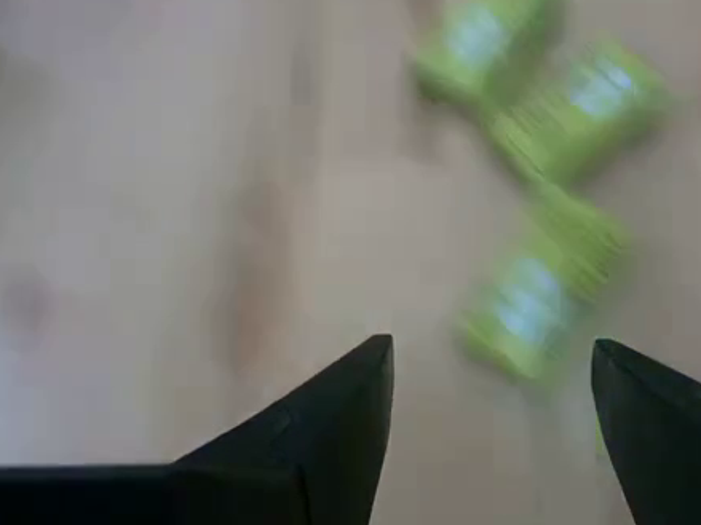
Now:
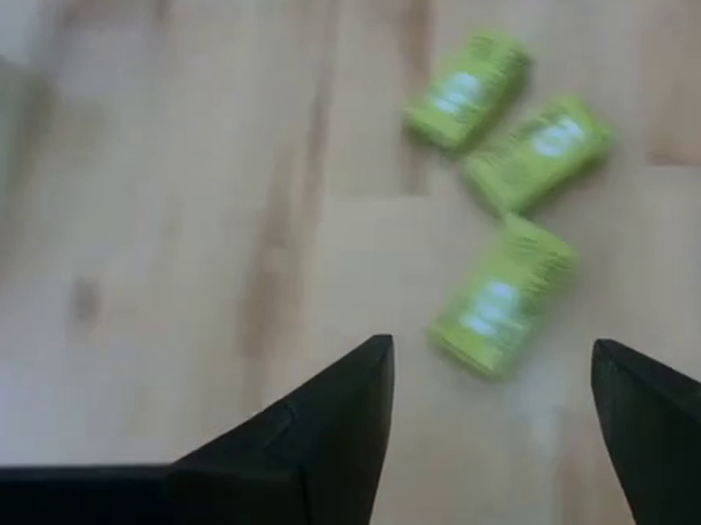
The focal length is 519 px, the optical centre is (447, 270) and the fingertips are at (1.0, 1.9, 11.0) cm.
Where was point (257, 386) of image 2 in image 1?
[246, 388]
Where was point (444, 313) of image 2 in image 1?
[469, 303]
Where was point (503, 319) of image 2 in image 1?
[540, 312]
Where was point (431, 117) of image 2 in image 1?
[448, 65]
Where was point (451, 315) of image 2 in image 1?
[477, 306]
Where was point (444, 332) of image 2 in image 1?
[470, 327]
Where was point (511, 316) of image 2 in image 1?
[549, 308]
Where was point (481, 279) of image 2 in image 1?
[512, 262]
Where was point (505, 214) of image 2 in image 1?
[541, 185]
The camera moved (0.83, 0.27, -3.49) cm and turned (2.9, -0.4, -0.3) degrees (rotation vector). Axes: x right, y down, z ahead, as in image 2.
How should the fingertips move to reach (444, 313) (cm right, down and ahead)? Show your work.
Match in image 1: (469, 303)
Lens distortion: small
Corrected for the turn = (469, 303) rotated by (-2.9, 0.4, 0.3) degrees = (472, 330)
Parallax in x = 472 − 444 = 28 px
Pixels from centre = 472 − 447 = 25 px
Depth = (focal length × move right − pixels from centre × move ahead) ÷ parallax = (519 × 0.83 − 25 × (-3.49)) ÷ 28 = (430.77 − (-87.25)) ÷ 28 = 518.02 ÷ 28 = 18.5 cm
Right of the camera = (x − centre x) × depth ÷ focal length = (444 − 447) × 18.5 ÷ 519 = -0.1 cm
Down from the camera = (y − centre y) × depth ÷ focal length = (313 − 270) × 18.5 ÷ 519 = 1.5 cm
Offset = (right, down, depth) − fingertips = (-0.1, 1.5, 18.5) − (1.0, 1.9, 11.0) = (-1.1, -0.4, 7.5) cm
If I closed now, would that point be between the fingertips? no
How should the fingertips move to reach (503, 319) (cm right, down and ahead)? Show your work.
Match in image 1: (540, 312)
Lens distortion: small
Corrected for the turn = (540, 312) rotated by (-2.9, 0.4, 0.3) degrees = (544, 339)
Parallax in x = 544 − 503 = 41 px
Pixels from centre = 544 − 447 = 97 px
Depth = (focal length × move right − pixels from centre × move ahead) ÷ parallax = (519 × 0.83 − 97 × (-3.49)) ÷ 41 = (430.77 − (-338.53)) ÷ 41 = 769.3 ÷ 41 = 18.8 cm
Right of the camera = (x − centre x) × depth ÷ focal length = (503 − 447) × 18.8 ÷ 519 = 2.0 cm
Down from the camera = (y − centre y) × depth ÷ focal length = (319 − 270) × 18.8 ÷ 519 = 1.8 cm
Offset = (right, down, depth) − fingertips = (2.0, 1.8, 18.8) − (1.0, 1.9, 11.0) = (1.0, -0.1, 7.8) cm
If I closed now, would that point be between the fingertips? no
